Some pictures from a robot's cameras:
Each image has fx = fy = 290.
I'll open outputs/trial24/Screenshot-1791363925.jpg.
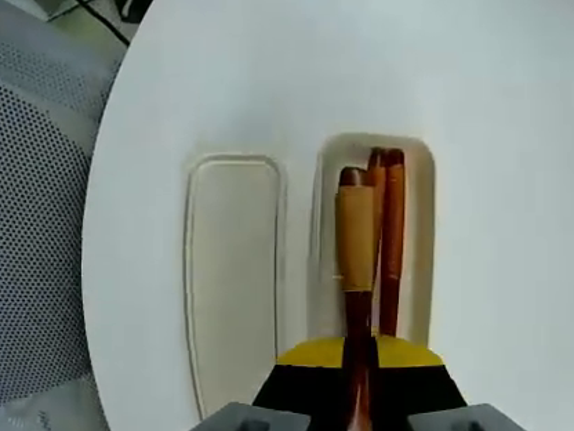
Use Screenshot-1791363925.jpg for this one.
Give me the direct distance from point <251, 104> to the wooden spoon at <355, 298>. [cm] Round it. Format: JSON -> {"estimate_cm": 12}
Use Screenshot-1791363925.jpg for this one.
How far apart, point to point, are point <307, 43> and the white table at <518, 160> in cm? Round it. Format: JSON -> {"estimate_cm": 15}
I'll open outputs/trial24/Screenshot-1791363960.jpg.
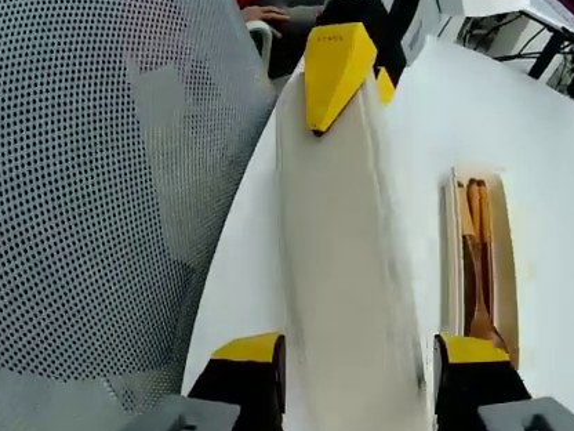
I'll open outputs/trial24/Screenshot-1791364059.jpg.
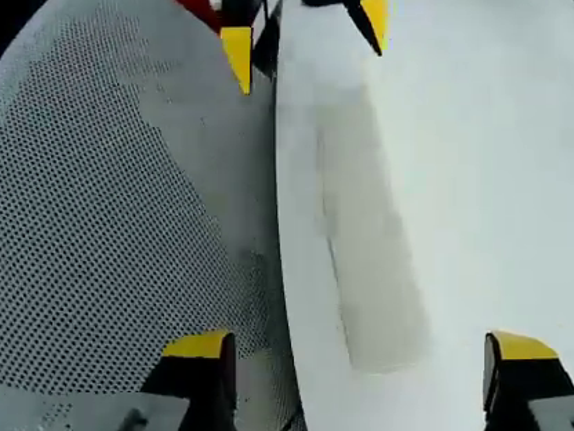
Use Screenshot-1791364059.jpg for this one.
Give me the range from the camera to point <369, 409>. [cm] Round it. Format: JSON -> {"estimate_cm": 18}
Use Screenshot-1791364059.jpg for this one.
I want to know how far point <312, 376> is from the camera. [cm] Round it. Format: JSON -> {"estimate_cm": 21}
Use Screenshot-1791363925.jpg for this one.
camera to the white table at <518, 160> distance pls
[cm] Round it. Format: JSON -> {"estimate_cm": 13}
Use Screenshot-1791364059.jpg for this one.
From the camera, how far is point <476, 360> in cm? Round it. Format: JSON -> {"estimate_cm": 17}
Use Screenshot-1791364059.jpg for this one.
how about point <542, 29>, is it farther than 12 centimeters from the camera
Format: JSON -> {"estimate": true}
